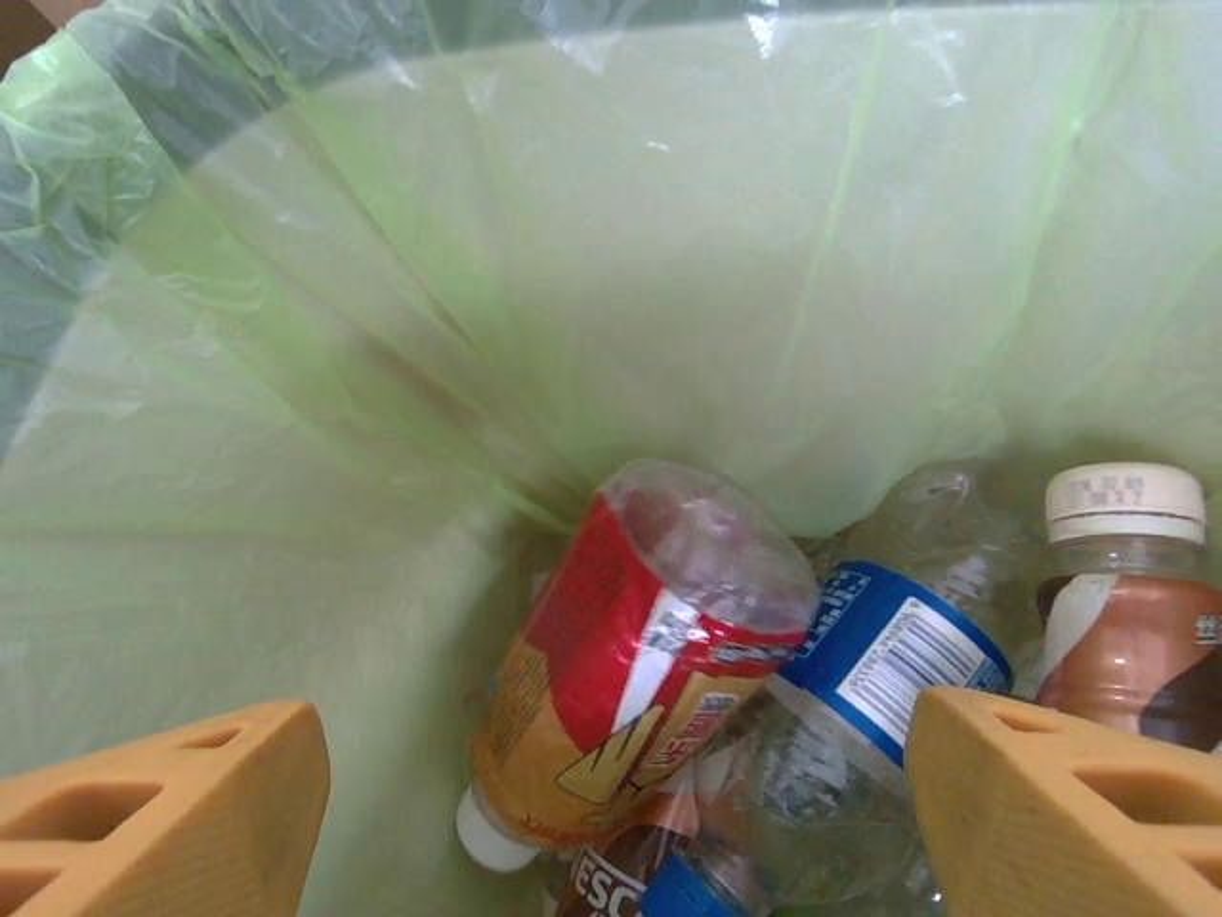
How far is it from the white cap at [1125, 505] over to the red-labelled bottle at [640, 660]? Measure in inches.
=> My estimate is 4.7 inches.
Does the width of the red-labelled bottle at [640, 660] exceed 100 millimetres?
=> no
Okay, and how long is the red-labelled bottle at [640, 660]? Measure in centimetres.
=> It comes to about 12.2 centimetres.
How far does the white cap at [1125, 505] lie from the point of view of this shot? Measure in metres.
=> The depth is 0.172 metres.
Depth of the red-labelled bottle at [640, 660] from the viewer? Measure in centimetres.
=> The depth is 17.3 centimetres.
